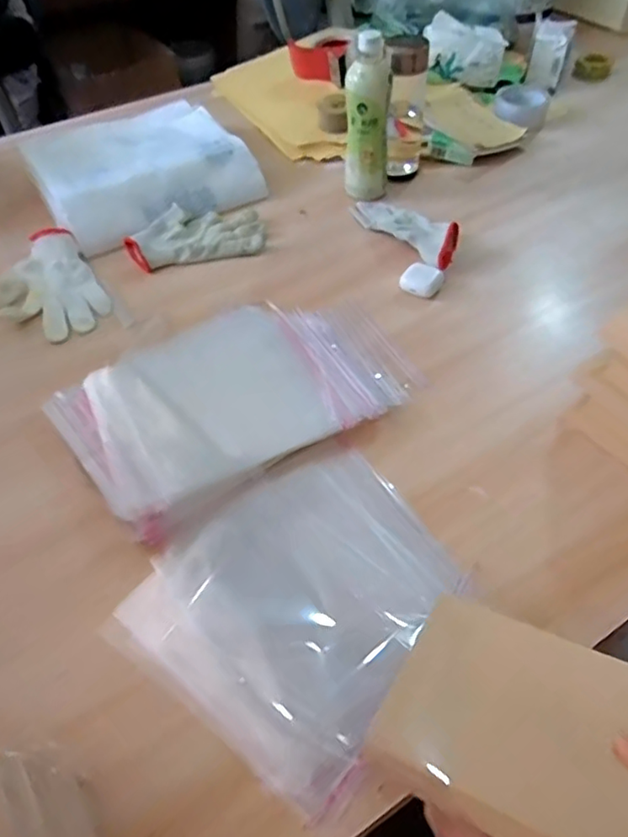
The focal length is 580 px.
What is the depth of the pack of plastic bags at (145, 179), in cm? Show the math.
Opposite edges: (45, 204), (241, 139)
Actual size: about 32.0 cm
Apparent size = sqrt((241 - 45)^2 + (204 - 139)^2) = 206 px
Depth = focal length * actual size / apparent size = 580 * 32.0 / 206 = 90.1 cm
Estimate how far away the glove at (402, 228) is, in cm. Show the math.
Opposite edges: (350, 211), (457, 246)
Actual size: about 15.4 cm
Apparent size = sqrt((457 - 350)^2 + (246 - 211)^2) = 113 px
Depth = focal length * actual size / apparent size = 580 * 15.4 / 113 = 79.0 cm
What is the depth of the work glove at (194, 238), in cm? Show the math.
Opposite edges: (124, 245), (262, 221)
Actual size: about 19.6 cm
Apparent size = sqrt((262 - 124)^2 + (245 - 221)^2) = 140 px
Depth = focal length * actual size / apparent size = 580 * 19.6 / 140 = 81.2 cm
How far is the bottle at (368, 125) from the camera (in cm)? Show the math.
Opposite edges: (368, 28), (368, 201)
Actual size: about 24.3 cm
Apparent size = 201 - 28 = 173 px
Depth = focal length * actual size / apparent size = 580 * 24.3 / 173 = 81.5 cm
